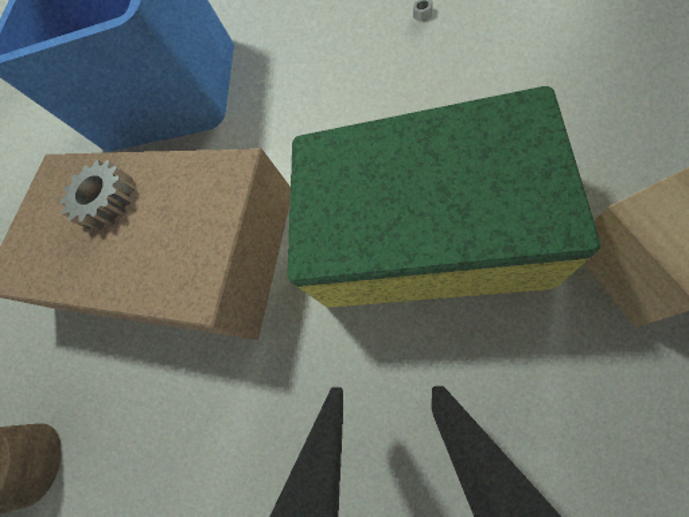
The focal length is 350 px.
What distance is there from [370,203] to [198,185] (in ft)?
0.252

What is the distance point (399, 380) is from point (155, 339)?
116mm

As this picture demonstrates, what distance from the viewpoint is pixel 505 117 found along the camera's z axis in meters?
0.114

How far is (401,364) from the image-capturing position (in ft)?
0.444

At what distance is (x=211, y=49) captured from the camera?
201 mm

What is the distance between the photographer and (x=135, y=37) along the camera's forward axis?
0.153 metres

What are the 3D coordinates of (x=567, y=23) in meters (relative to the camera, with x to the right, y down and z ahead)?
(0.107, -0.113, 0.169)

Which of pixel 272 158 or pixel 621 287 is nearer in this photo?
pixel 621 287

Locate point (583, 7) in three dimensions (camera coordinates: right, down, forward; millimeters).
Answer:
(116, -122, 170)

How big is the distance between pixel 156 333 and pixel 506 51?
0.717ft

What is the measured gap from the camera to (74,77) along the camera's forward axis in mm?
171

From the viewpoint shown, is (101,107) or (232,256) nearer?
(232,256)

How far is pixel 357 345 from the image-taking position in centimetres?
14.2

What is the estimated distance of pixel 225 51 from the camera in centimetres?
21.6

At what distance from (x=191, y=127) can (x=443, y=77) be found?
14.2cm

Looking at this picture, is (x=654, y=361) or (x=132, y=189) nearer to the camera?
(x=654, y=361)

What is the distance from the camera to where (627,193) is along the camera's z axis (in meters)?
0.136

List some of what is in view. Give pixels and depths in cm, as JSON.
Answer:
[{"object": "cylinder", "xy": [27, 463], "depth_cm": 14.6}, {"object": "nut", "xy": [423, 10], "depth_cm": 18.9}, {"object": "bin", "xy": [120, 66], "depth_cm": 16.5}, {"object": "box", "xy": [162, 244], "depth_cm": 14.0}, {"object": "gear", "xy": [90, 189], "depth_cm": 15.6}, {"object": "block", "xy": [646, 251], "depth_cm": 9.8}]
